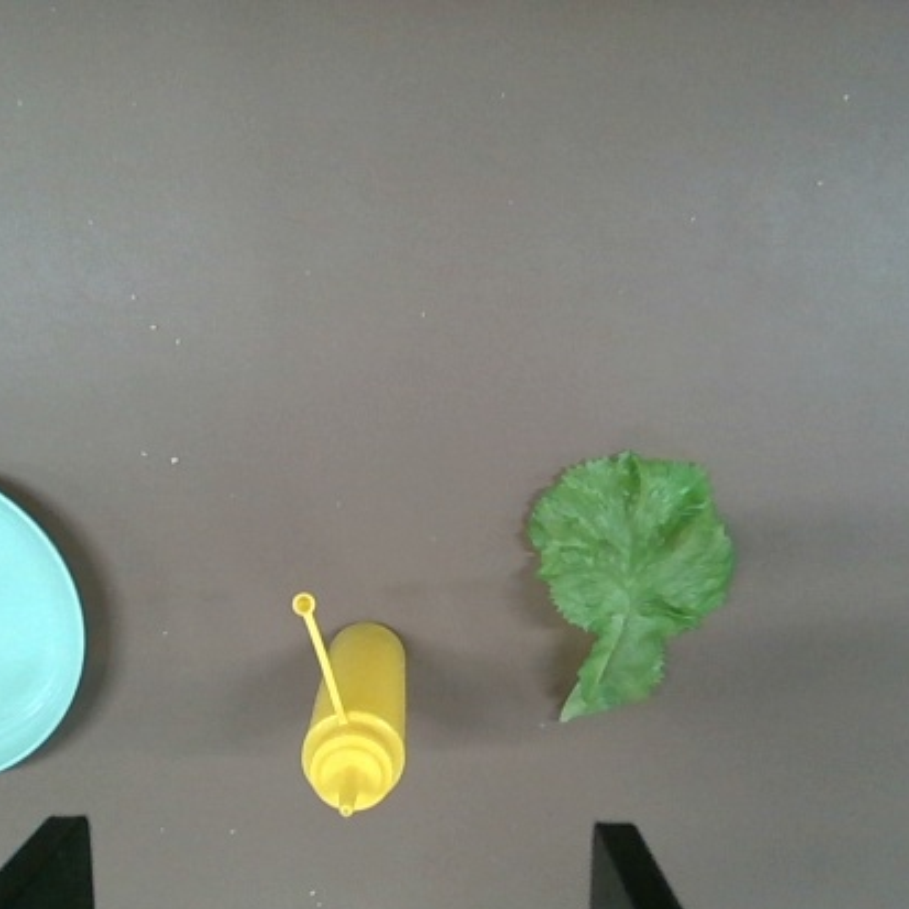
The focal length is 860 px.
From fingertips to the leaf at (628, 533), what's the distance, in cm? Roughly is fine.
37 cm

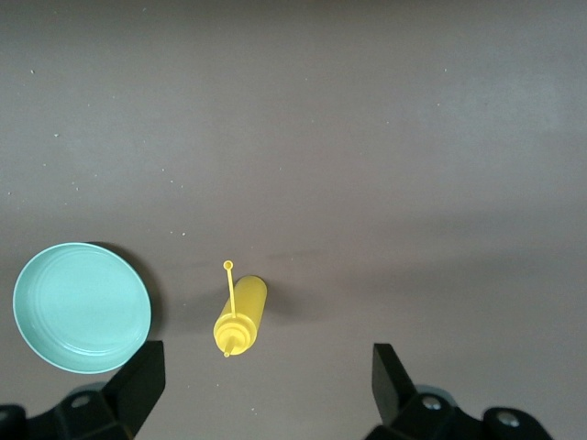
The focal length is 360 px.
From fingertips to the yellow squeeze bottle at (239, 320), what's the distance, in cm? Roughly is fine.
23 cm

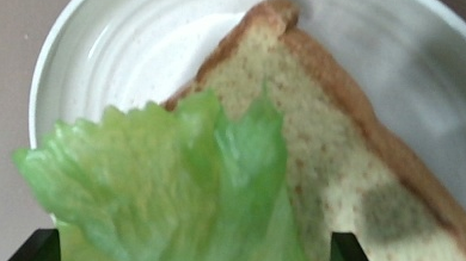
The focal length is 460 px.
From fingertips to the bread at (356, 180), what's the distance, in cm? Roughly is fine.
6 cm

